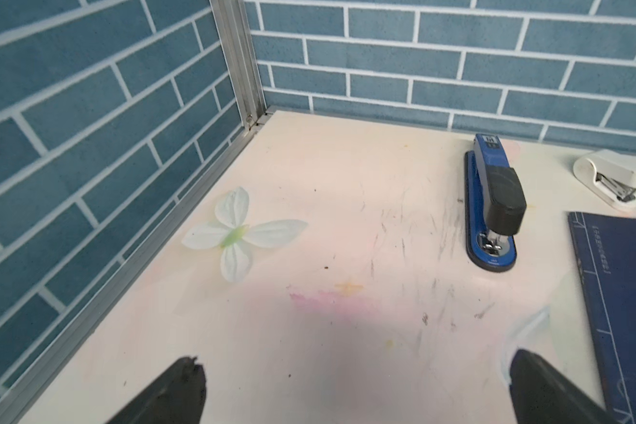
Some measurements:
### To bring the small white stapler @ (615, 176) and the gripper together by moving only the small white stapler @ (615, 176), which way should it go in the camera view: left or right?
left

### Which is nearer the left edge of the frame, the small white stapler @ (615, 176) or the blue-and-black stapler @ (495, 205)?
the blue-and-black stapler

